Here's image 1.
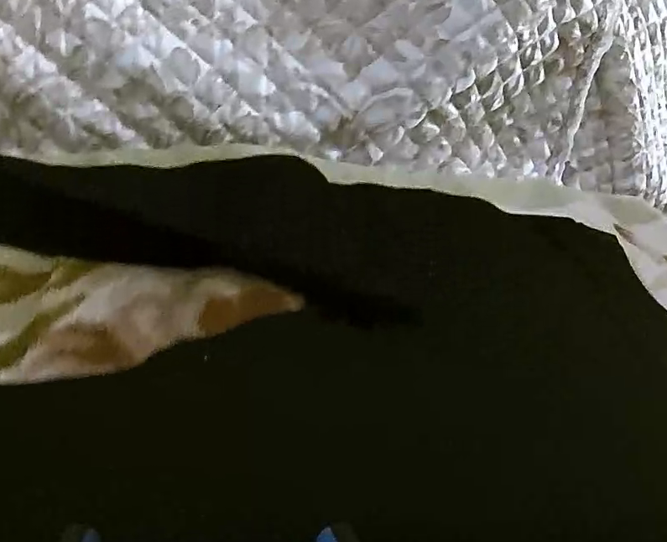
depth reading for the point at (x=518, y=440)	222 millimetres
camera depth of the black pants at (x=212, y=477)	170 millimetres
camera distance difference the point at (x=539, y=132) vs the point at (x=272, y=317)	359 millimetres
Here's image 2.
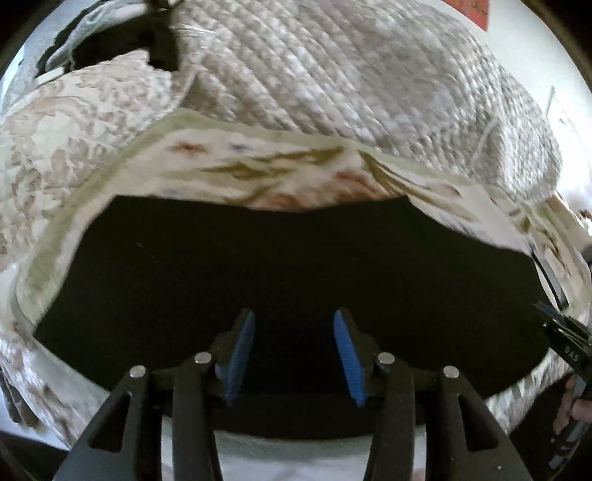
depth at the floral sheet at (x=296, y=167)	304 millimetres
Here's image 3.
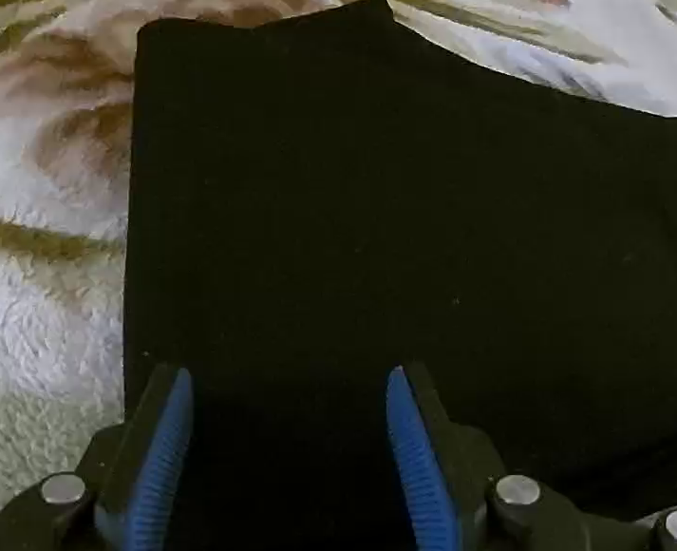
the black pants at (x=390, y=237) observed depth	169 millimetres
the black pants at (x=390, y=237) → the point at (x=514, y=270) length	41 millimetres
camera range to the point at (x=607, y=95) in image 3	331 millimetres
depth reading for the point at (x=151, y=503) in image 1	155 millimetres
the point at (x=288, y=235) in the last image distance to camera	160 millimetres
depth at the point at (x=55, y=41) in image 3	225 millimetres
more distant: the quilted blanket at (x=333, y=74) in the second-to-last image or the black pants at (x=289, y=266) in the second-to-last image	The quilted blanket
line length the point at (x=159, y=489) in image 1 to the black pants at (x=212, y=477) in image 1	20 millimetres
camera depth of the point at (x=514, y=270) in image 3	175 millimetres
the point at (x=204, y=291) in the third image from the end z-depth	271 millimetres
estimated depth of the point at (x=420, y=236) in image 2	216 millimetres
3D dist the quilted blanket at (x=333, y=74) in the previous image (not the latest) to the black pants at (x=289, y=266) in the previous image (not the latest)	461 millimetres
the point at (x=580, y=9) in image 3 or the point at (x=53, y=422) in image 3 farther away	The point at (x=580, y=9) in image 3
